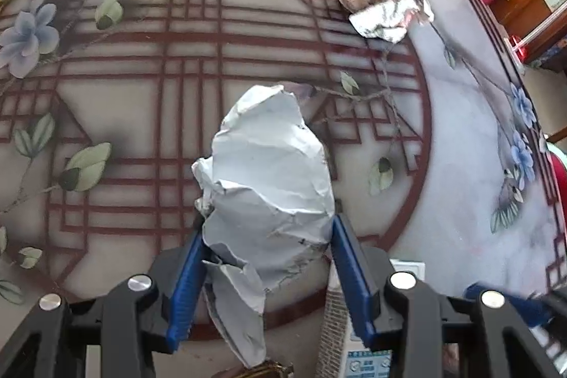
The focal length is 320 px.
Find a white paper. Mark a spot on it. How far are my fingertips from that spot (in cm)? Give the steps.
Where the fingertips would meet: at (271, 224), depth ≈ 13.1 cm
White paper: at (267, 201), depth ≈ 10.0 cm
Forward = object depth - fingertip depth = 10.0 - 13.1 = -3.1 cm
Right of the fingertips ≈ -0.1 cm
Down from the fingertips ≈ -1.6 cm
Total distance = sqrt(forward^2 + right^2 + down^2) = sqrt((-3.1)^2 + (-0.1)^2 + (-1.6)^2) = 3.5 cm
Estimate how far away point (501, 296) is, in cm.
6.2
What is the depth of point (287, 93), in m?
0.114
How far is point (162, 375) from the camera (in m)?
0.146
